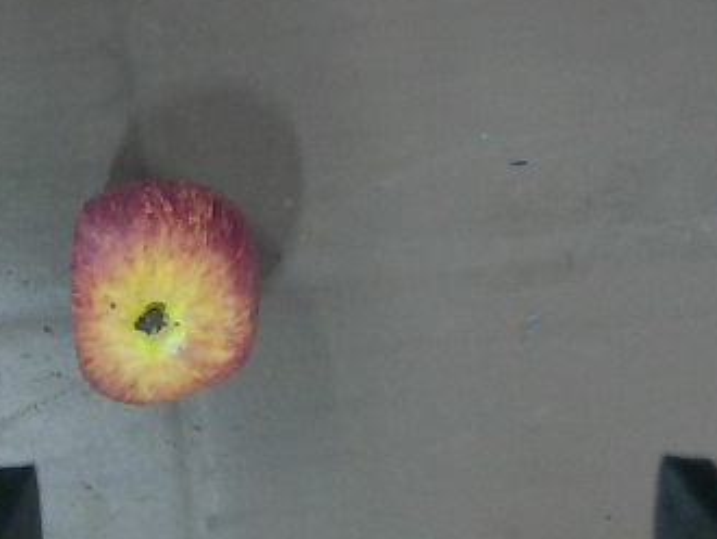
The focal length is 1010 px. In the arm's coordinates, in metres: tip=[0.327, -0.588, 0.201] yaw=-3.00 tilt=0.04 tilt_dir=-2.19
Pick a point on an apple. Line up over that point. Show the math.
Apple: at (164, 274)
Going straight down, the gripper lands at: (291, 244)
Error right in the image ~ -0.040 m
Error up in the image ~ 0.004 m
Image right, in the arm's axes = (cos(yaw), sin(yaw)) = (cos(-3.00), sin(-3.00)) = (-0.990, -0.141)
Image up, in the arm's axes = (-sin(yaw), cos(yaw)) = (0.141, -0.990)
Move = error right * image right + error up * image up = -0.040 * (-0.990, -0.141) + 0.004 * (0.141, -0.990) = (0.040, 0.002) m
New position = tip + move = (0.327, -0.588) + (0.040, 0.002) = (0.367, -0.586) m
Length of the move = sqrt(0.040**2 + 0.002**2) = 0.040 m
Lined up already (within 0.02 m)? 0.040 >= 0.02, so no
